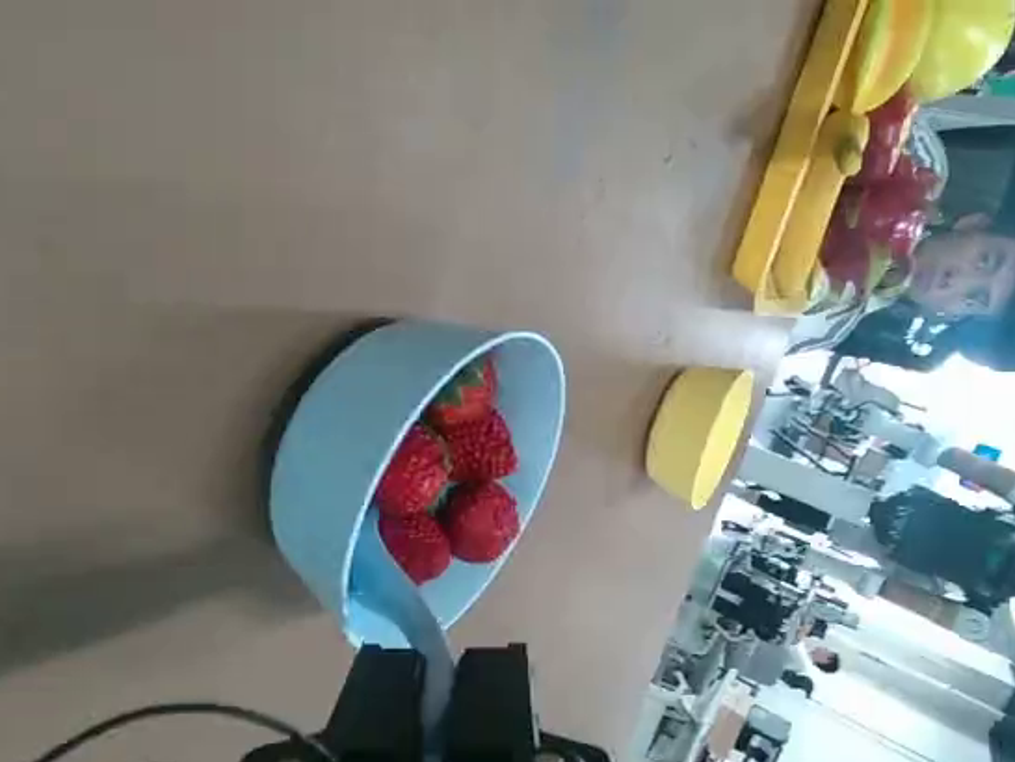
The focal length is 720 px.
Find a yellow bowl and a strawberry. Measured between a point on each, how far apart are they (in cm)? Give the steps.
Yellow bowl: at (703, 407), depth ≈ 52.4 cm
Strawberry: at (415, 539), depth ≈ 24.9 cm
Gap across the image ≈ 19.2 cm
Depth gap = 52.4 - 24.9 = 27.5 cm
Total distance = sqrt(gap across the image^2 + depth gap^2) = sqrt(19.2^2 + 27.5^2) = 33.5 cm
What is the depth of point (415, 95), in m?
0.22
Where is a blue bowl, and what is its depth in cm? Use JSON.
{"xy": [354, 417], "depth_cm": 19.7}
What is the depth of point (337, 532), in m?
0.19
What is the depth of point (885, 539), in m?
2.23
